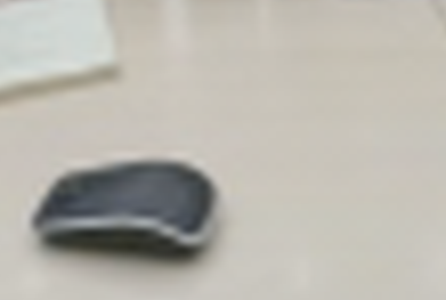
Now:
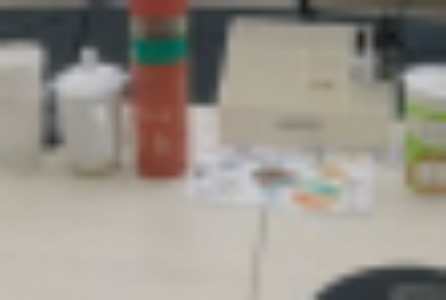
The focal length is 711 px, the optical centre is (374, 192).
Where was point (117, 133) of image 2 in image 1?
out of view
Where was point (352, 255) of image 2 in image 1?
out of view
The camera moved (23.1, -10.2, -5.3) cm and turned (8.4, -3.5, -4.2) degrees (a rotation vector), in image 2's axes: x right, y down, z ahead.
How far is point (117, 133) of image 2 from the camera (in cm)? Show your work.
Same point in image 1: out of view, so can't triangulate
Depth by eye ≈ 77.8 cm
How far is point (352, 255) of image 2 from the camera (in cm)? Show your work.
Same point in image 1: out of view, so can't triangulate
Depth by eye ≈ 70.7 cm
